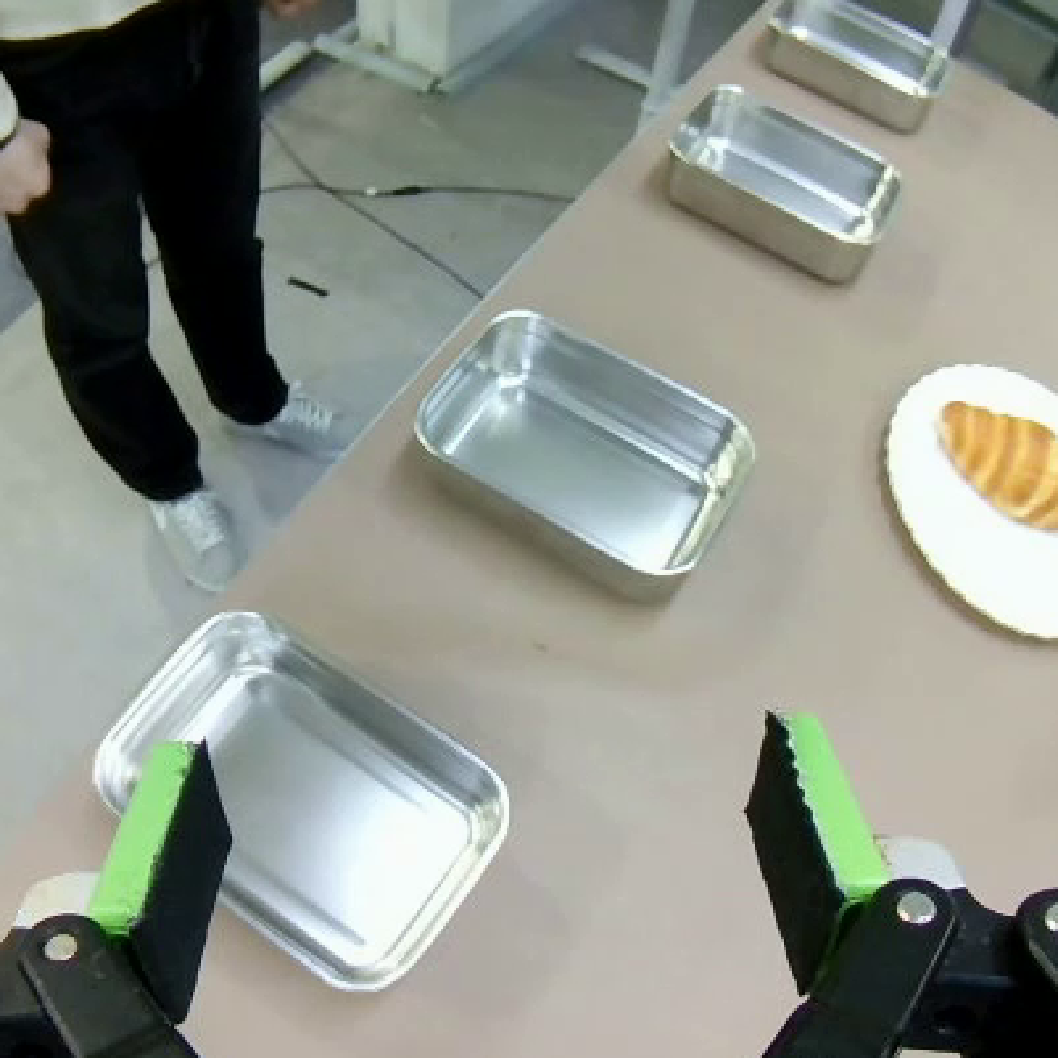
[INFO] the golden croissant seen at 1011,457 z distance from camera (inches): 22.5
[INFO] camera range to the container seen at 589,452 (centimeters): 59.7
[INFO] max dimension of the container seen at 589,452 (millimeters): 187
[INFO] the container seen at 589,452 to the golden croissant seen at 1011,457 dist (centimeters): 30.2
